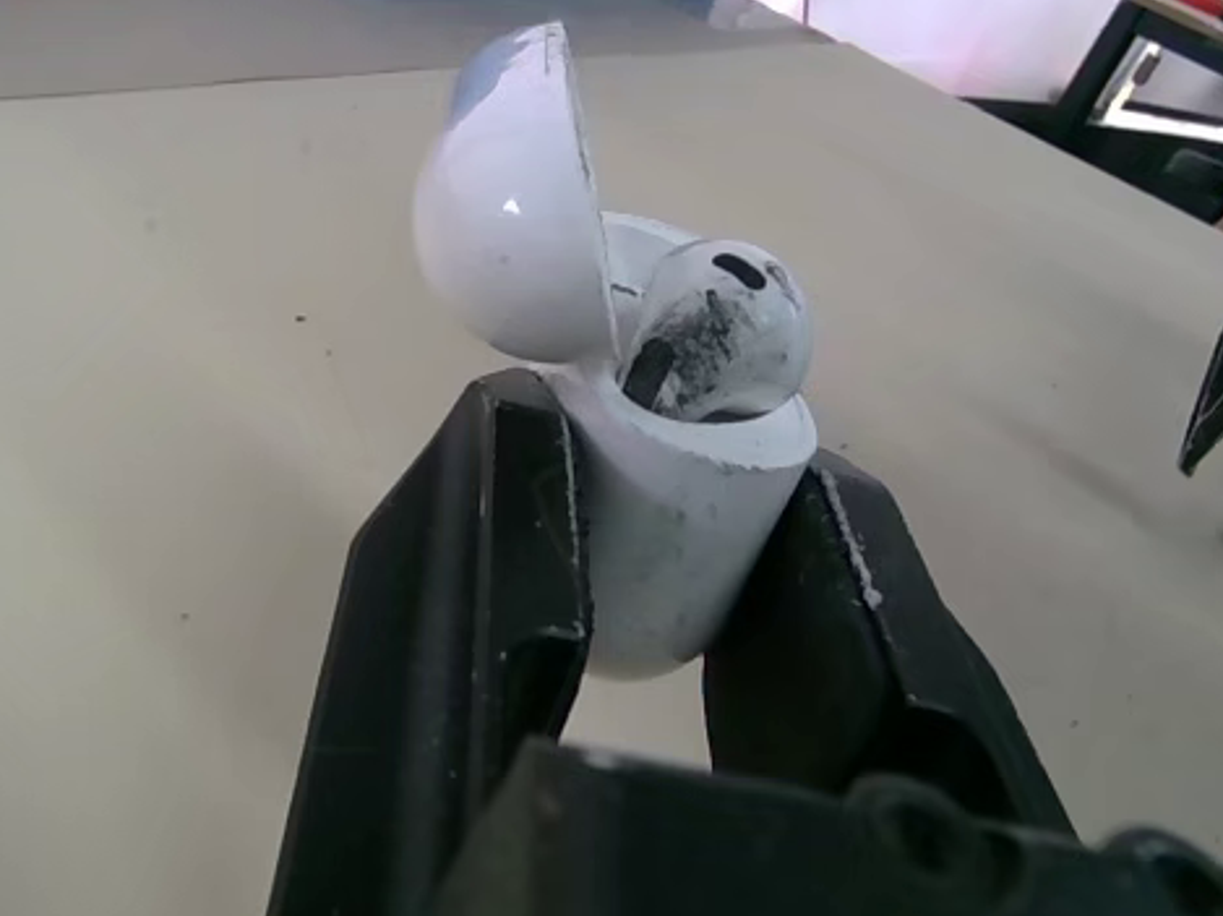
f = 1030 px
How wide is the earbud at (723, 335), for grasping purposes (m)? Something like 0.013m.
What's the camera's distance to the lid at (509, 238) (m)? Roughly 0.067m.
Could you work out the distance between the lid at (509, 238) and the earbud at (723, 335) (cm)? 1.8cm
